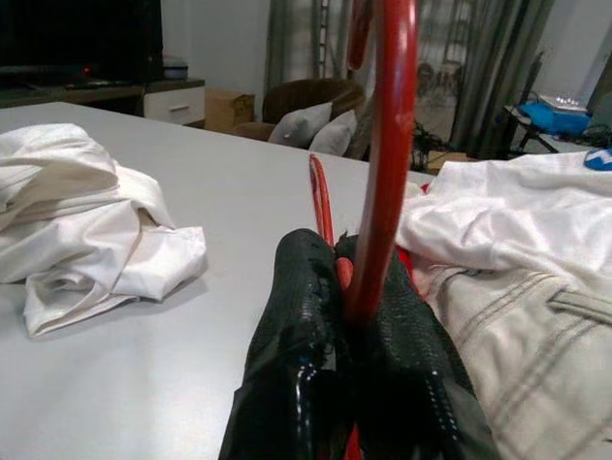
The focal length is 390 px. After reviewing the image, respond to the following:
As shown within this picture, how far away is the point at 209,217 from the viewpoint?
0.488 metres

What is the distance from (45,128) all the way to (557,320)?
0.427 metres

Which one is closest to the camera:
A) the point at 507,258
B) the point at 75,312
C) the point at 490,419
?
the point at 490,419

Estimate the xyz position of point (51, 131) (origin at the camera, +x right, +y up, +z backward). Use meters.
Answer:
(-0.237, 0.092, -0.362)

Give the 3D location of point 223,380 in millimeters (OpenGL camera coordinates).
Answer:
(-57, -103, -269)

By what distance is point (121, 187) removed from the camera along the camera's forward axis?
388mm

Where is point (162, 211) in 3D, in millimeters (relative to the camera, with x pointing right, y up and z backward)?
(-139, 18, -378)

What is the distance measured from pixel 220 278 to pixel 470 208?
231 millimetres

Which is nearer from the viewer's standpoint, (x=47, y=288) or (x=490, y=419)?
(x=490, y=419)

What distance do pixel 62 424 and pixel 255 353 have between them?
237 millimetres

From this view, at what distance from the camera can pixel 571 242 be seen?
0.243 meters

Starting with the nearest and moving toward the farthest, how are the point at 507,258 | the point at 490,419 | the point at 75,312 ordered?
1. the point at 490,419
2. the point at 507,258
3. the point at 75,312

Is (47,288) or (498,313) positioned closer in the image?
(498,313)

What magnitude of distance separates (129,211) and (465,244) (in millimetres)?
272

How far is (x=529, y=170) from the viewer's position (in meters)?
0.335

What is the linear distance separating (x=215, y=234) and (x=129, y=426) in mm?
246

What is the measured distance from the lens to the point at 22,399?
0.243 m

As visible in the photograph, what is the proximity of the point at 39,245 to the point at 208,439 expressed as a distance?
21.6 centimetres

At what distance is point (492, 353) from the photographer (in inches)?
7.51

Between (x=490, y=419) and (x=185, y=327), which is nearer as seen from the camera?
(x=490, y=419)

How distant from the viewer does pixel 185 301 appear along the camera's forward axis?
33.9cm

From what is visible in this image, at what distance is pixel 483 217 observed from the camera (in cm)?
27.6

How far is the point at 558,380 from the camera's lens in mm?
163
